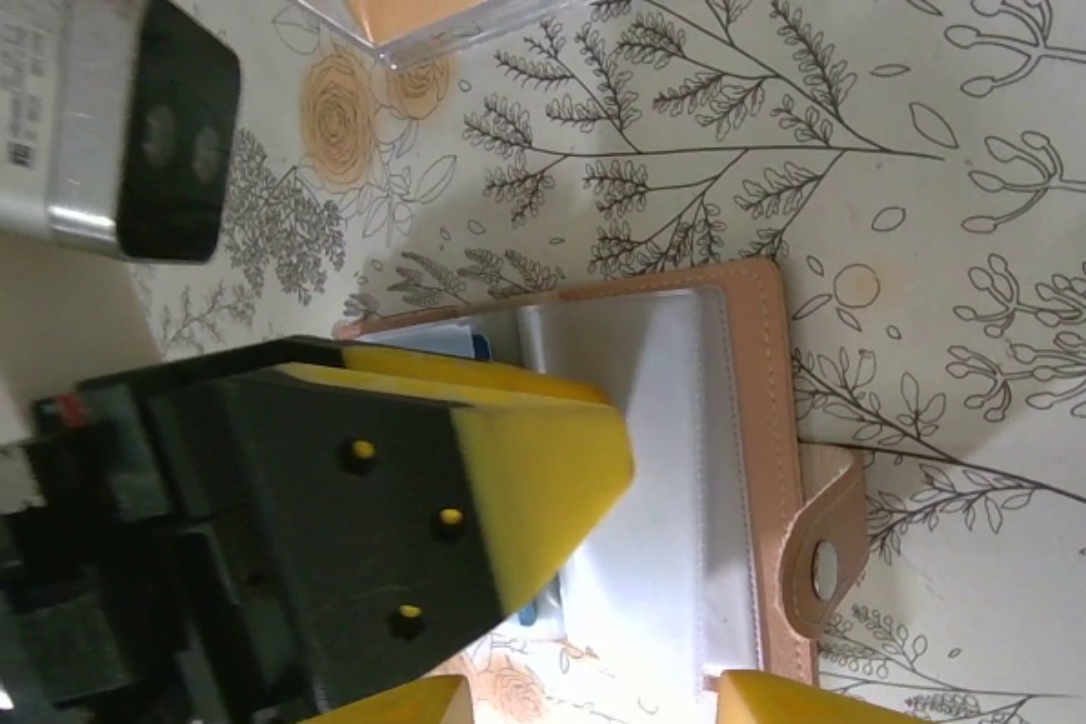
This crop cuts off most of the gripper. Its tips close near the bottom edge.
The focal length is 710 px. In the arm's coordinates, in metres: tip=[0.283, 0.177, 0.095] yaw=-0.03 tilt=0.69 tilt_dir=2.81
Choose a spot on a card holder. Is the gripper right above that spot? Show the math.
Card holder: pixel (734, 546)
Spot straight below the gripper: (828, 519)
Error right in the picture: about -0.020 m
Error up in the picture: about -0.010 m
Picture right, in the arm's axes = (cos(yaw), sin(yaw)) = (cos(-0.03), sin(-0.03)) = (1.000, -0.030)
Picture up, in the arm's axes = (-sin(yaw), cos(yaw)) = (0.030, 1.000)
Move = error right * picture right + error up * picture up = -0.020 * (1.000, -0.030) + (-0.010) * (0.030, 1.000) = (-0.020, -0.009) m
New position = tip + move = (0.283, 0.177) + (-0.020, -0.009) = (0.263, 0.168) m
Length of the move = sqrt((-0.020)^2 + (-0.009)^2) = 0.022 m
Lined up (within 0.02 m)? 0.022 >= 0.02, so no
